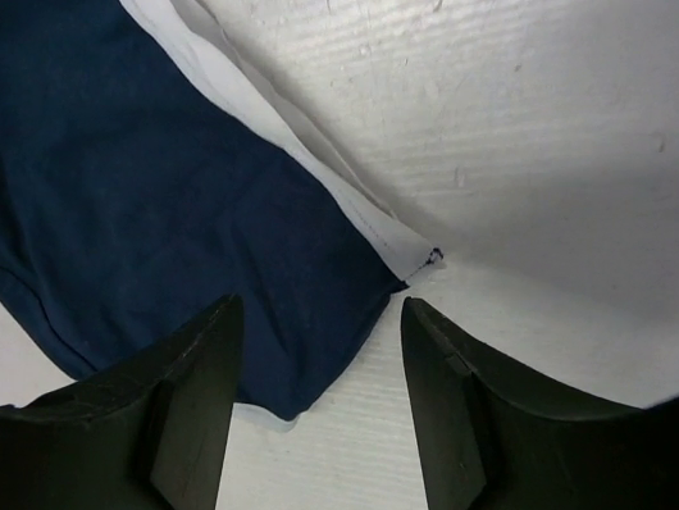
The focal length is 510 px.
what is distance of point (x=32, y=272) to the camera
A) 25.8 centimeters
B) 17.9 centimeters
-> A) 25.8 centimeters
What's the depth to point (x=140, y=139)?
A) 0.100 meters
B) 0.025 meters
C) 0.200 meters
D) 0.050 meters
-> C) 0.200 meters
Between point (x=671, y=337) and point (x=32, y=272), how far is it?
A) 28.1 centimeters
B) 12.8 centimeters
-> A) 28.1 centimeters
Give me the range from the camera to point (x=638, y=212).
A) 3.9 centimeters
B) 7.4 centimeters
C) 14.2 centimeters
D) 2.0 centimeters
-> C) 14.2 centimeters
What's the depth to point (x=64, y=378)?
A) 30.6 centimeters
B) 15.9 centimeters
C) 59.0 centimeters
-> A) 30.6 centimeters
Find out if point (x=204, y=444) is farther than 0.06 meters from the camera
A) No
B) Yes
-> B) Yes
